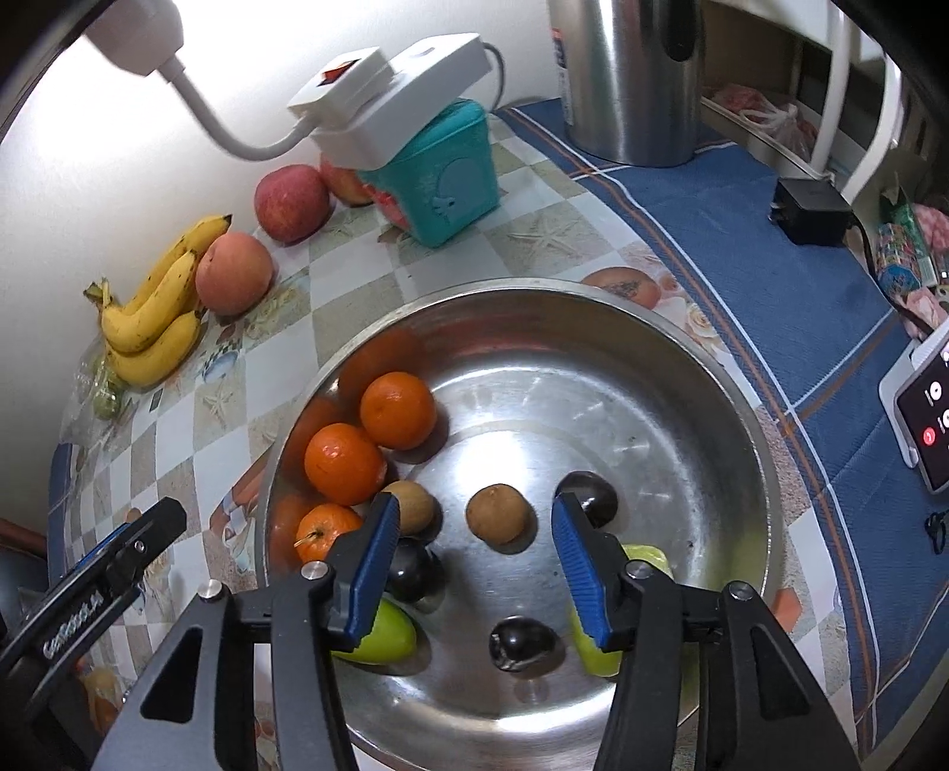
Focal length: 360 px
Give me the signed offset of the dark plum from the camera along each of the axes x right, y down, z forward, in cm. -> [1.9, 9.1, 11.8]
